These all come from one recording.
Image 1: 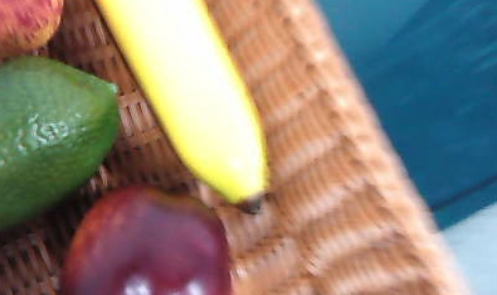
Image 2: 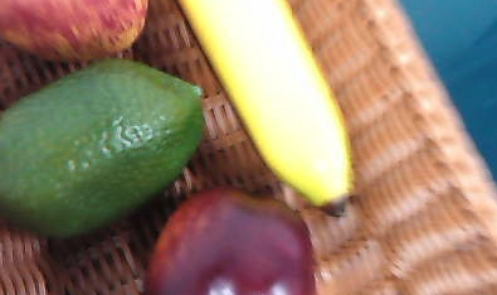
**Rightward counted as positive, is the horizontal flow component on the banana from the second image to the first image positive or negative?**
negative

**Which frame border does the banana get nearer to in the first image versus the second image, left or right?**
left

